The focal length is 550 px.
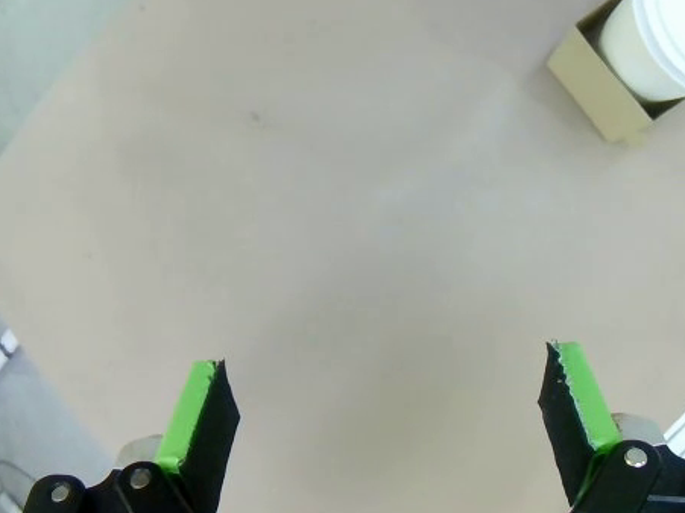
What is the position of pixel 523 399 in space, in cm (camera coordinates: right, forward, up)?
(14.5, 42.1, -11.8)

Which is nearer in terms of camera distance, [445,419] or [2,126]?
[445,419]

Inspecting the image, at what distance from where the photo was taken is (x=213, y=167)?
43.8 cm

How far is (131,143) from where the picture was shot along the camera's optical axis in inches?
17.58

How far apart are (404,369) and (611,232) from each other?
19.8cm

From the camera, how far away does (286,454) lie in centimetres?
45.0

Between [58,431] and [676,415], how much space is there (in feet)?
5.465

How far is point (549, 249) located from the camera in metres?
0.409

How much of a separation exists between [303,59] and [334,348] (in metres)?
0.232

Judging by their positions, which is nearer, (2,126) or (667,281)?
(667,281)

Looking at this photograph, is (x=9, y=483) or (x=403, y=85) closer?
(x=403, y=85)

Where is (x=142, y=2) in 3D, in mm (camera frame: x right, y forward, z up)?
(-184, 436, 224)

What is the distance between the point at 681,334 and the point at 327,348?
0.297 meters

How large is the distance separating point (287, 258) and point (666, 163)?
1.043 feet

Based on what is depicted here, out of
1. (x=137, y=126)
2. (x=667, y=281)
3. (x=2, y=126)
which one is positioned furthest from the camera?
(x=2, y=126)

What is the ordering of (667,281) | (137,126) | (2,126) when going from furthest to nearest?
(2,126)
(137,126)
(667,281)

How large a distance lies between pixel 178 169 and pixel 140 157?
0.039m

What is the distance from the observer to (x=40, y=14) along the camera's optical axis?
1.449m

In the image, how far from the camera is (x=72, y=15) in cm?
143.2

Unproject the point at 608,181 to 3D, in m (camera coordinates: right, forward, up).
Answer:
(0.210, 0.398, 0.058)

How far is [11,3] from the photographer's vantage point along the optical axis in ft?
4.801

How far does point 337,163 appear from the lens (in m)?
0.425

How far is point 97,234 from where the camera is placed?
1.500ft
